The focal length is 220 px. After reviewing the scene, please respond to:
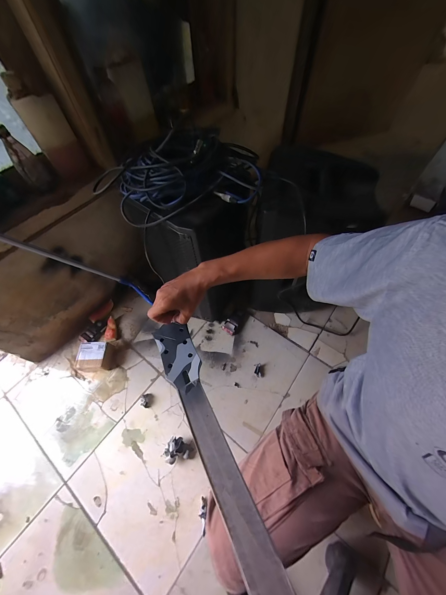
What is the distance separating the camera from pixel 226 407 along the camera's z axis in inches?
29.75

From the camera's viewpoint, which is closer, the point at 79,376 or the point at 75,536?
the point at 75,536

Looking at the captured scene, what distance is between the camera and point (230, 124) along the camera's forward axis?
106.8 centimetres

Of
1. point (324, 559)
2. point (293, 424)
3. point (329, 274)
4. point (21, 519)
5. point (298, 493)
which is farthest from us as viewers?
point (21, 519)

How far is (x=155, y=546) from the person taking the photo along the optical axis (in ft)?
1.945

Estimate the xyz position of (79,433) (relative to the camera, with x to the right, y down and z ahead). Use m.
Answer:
(-0.474, 0.449, 0.728)

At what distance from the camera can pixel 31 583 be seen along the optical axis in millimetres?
565

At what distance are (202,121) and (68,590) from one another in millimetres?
1675

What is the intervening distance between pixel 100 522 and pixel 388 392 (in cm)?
82.3

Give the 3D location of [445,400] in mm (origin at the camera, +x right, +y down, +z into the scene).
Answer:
(194, 89, 192)

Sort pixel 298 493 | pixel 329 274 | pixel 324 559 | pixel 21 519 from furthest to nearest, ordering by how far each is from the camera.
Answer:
pixel 21 519 > pixel 324 559 > pixel 298 493 > pixel 329 274

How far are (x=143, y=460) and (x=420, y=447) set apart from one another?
2.403 feet

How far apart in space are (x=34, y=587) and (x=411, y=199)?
6.567 ft

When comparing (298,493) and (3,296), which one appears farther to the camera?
(3,296)

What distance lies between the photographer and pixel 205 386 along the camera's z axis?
79.0cm

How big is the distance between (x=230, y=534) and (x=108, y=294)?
87.5 centimetres

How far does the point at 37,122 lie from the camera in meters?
0.563

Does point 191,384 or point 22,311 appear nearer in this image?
point 191,384

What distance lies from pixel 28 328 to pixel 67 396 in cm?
27.1

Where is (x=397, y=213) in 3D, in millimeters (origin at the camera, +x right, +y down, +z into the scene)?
(906, -436, 1145)

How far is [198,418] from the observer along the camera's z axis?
0.355 m

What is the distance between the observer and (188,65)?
2.820 ft

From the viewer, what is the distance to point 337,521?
39.1cm
